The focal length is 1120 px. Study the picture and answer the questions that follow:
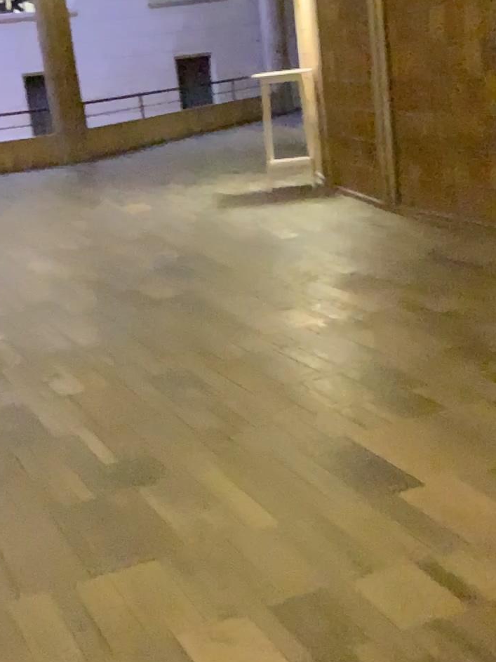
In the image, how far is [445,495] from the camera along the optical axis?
353 cm

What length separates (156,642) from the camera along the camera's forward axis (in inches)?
111

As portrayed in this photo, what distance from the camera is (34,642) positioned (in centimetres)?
290

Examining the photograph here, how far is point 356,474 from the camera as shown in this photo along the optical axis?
148 inches

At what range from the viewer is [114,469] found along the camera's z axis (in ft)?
13.4
